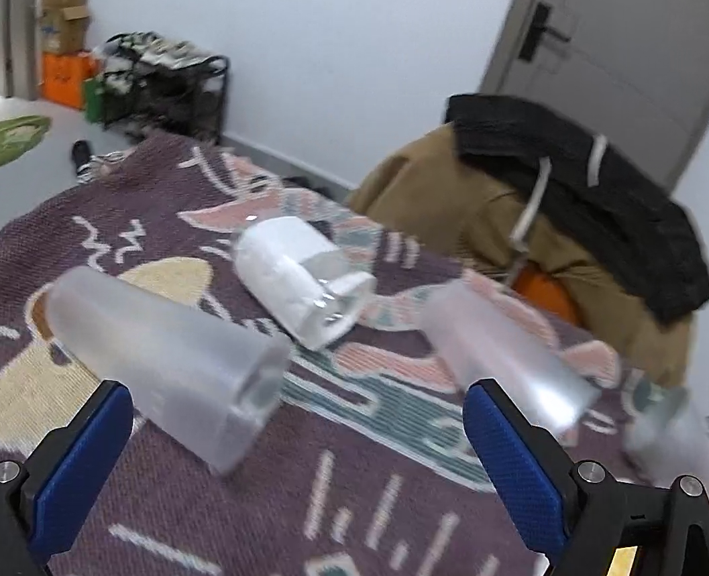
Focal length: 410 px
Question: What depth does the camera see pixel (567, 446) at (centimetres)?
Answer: 31.1 centimeters.

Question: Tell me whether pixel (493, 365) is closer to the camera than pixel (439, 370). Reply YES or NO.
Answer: YES.

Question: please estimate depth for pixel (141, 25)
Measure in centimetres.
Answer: 155.4 centimeters.

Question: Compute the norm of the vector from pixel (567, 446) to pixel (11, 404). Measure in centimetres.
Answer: 43.0 centimeters.

